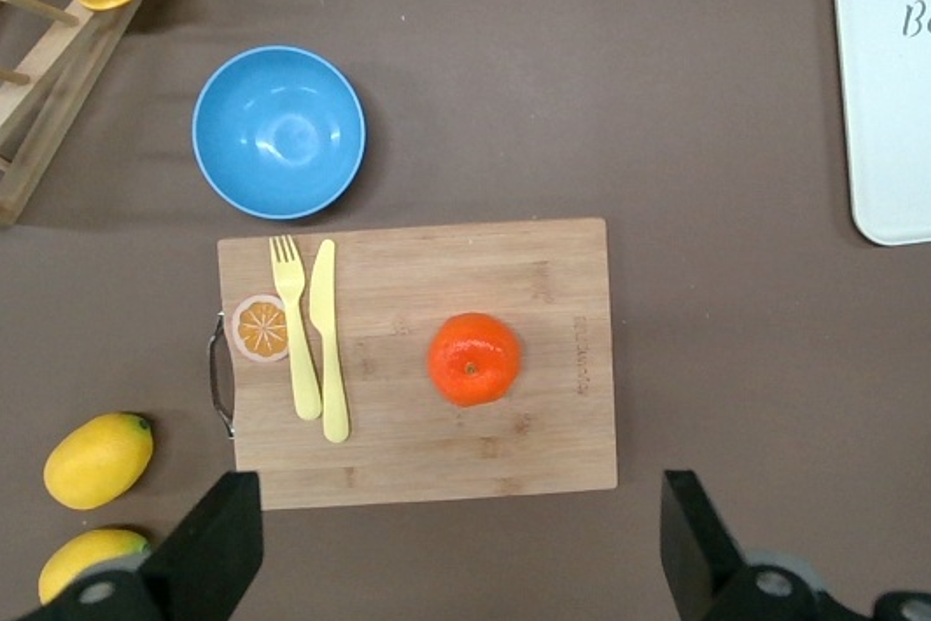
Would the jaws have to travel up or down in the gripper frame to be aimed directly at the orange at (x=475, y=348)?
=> In the gripper's frame, the vertical direction toward the orange at (x=475, y=348) is down.
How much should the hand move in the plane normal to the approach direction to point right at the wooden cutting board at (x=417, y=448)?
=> The gripper should go 67 mm left and 162 mm down.
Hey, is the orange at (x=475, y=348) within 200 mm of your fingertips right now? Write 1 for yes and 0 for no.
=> 0
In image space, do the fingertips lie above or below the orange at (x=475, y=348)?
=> The fingertips appear below the orange at (x=475, y=348) in the image.
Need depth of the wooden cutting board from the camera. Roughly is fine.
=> I'd estimate 582 mm.
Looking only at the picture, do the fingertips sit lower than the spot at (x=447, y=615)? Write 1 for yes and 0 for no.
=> 0.
